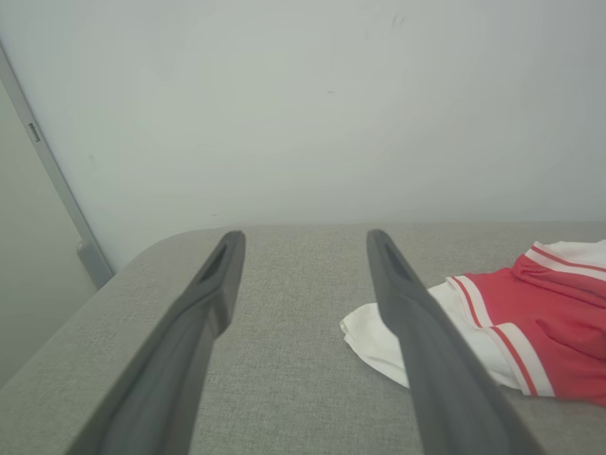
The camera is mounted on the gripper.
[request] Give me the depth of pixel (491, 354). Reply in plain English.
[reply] Roughly 20 centimetres.
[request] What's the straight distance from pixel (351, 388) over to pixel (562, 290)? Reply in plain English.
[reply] Looks like 20 centimetres.
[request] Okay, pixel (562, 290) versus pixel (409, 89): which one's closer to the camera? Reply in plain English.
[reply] Pretty sure it's pixel (562, 290).
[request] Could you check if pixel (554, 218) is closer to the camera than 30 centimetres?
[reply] No.
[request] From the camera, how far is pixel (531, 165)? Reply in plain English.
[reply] Pixel (531, 165) sits about 49 centimetres away.
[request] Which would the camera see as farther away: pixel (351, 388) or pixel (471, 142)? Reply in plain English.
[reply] Pixel (471, 142) is deeper.
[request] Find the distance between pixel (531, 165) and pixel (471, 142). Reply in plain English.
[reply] It comes to 11 centimetres.
